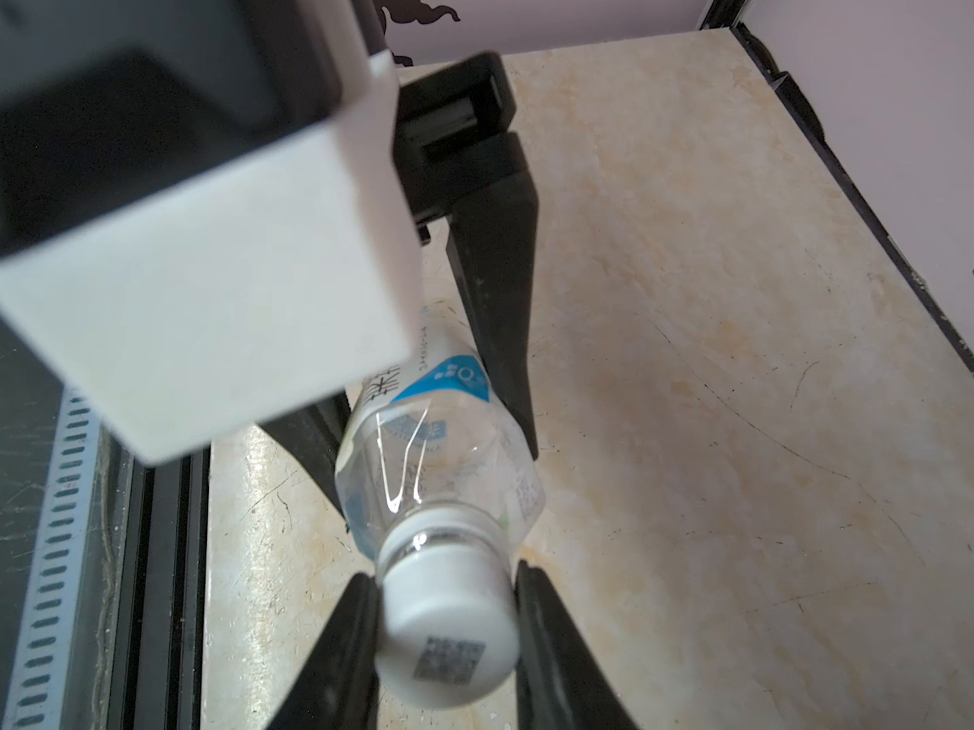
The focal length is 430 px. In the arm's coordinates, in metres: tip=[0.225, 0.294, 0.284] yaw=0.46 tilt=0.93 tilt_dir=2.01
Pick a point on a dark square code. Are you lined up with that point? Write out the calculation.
Dark square code: at (446, 658)
Spot straight below the gripper: (445, 595)
Gap right in the image ≈ 0.000 m
Gap up in the image ≈ -0.010 m
Image right, in the arm's axes = (cos(yaw), sin(yaw)) = (cos(0.46), sin(0.46)) = (0.896, 0.444)
Image up, in the arm's axes = (-sin(yaw), cos(yaw)) = (-0.444, 0.896)
Move = gap right × image right + gap up × image up = 0.000 × (0.896, 0.444) + (-0.010) × (-0.444, 0.896) = (0.004, -0.009) m
New position = tip + move = (0.225, 0.294) + (0.004, -0.009) = (0.229, 0.285) m
Length of the move = √(0.004² + (-0.009)²) = 0.010 m
Lined up (within 0.02 m)? 0.010 < 0.02, so yes
